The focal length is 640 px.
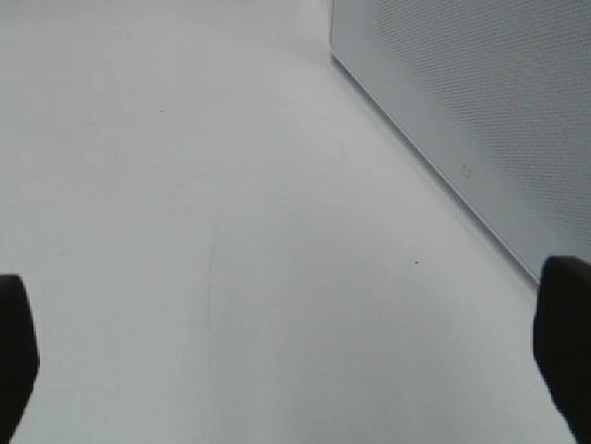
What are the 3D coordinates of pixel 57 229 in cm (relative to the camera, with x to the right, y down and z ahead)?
(-16.4, 0.5, 43.9)

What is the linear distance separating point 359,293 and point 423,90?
14.5cm

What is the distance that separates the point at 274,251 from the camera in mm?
431

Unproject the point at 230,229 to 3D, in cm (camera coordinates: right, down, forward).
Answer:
(-4.5, 0.5, 44.1)

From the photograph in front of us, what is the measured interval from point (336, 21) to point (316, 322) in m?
0.249

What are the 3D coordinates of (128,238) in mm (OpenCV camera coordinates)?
(-114, 11, 436)

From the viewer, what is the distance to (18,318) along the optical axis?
0.116 meters

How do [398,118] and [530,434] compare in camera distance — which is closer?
[530,434]

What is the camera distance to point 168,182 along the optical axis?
46.4cm

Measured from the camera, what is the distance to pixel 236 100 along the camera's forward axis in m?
0.515

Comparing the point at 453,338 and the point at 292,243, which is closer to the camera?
the point at 453,338

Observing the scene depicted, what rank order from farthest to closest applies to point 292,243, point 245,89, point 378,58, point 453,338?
point 245,89
point 378,58
point 292,243
point 453,338

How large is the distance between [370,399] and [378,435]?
0.020 m

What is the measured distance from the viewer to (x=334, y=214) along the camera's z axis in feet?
1.473

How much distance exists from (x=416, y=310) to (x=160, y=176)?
0.675ft

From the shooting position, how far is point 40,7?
587 mm

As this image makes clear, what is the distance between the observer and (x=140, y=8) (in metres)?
0.586

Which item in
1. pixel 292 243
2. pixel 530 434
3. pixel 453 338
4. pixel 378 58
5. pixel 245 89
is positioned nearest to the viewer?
pixel 530 434

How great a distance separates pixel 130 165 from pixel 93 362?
0.502ft

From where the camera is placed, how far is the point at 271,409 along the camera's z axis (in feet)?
1.210

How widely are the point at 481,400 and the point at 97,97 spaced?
36.5cm

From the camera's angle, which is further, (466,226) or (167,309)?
(466,226)

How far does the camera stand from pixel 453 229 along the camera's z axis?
0.443m
